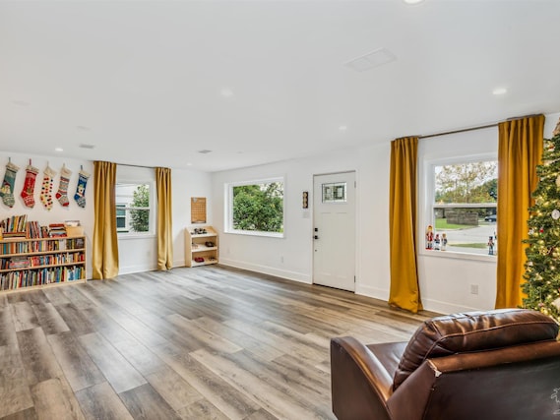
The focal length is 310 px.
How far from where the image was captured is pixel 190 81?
2.50 metres

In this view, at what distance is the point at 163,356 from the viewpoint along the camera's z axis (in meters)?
2.96

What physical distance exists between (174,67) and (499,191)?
3.52 metres

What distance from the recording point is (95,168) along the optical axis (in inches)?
245

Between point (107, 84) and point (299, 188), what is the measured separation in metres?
3.85

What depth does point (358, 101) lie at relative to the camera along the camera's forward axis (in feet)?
9.61

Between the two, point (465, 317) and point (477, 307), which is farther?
point (477, 307)

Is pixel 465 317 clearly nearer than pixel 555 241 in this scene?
Yes

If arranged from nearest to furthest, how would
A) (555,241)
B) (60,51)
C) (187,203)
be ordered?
(60,51) → (555,241) → (187,203)

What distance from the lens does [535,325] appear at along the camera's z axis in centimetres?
124

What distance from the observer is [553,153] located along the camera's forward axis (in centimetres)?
267

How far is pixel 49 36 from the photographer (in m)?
1.90

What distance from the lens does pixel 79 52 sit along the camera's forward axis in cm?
208

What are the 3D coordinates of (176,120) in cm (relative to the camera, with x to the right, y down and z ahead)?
(-115, -100, 357)

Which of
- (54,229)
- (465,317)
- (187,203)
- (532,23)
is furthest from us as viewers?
(187,203)

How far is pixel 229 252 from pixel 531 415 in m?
6.66

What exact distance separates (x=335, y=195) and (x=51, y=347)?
13.8 feet

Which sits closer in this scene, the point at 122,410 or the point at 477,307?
the point at 122,410

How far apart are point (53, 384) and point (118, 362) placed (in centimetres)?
47

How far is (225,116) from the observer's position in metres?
3.40

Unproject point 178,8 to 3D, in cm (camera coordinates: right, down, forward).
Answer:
(-51, -102, 161)

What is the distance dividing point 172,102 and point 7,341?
118 inches

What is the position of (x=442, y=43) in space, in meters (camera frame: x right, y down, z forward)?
(1.00, -1.03, 1.90)
